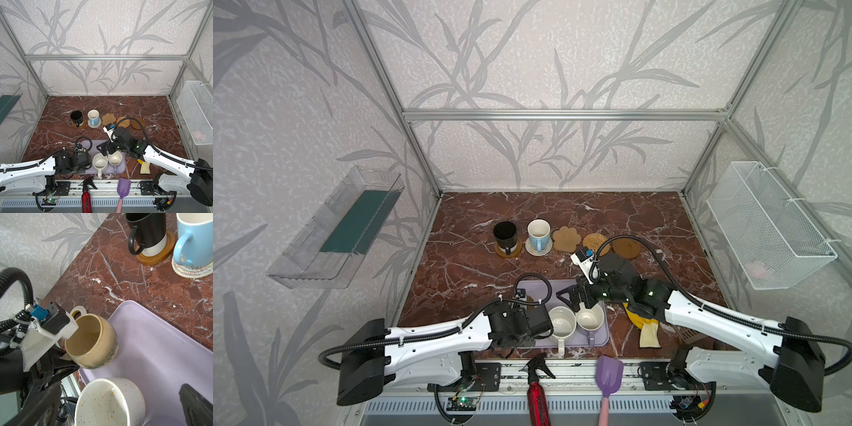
how much do i slide the jaws over and up or down so they're lined up on the woven coaster at (199, 270)
Lining up the fingers on the woven coaster at (199, 270) means moving them 7.1 in right and 2.4 in up.
How far forward is the lavender tray at (173, 351), measured from the fingertips along where the gripper points?
The forward distance from the fingertips along the tool axis to the lavender tray at (173, 351) is 4.8 in.
Tell me whether the lavender tray at (173, 351) is left or right of the end effector.
In the photo, the lavender tray at (173, 351) is found to the right of the gripper.
which direction should the robot hand go, and how much, to face the amber coaster at (155, 257) straight on
For the TCP to aim directly at the amber coaster at (155, 257), the required in-plane correction is 4.1 in right and 3.3 in up.
Is the amber coaster at (155, 257) beyond where the jaws end up after a 17 in advance along their pointing direction?
no
The woven coaster at (199, 270) — how far ahead of the fingertips along the approach axis?
The woven coaster at (199, 270) lies ahead of the gripper tips, along the gripper axis, by 8.5 in.
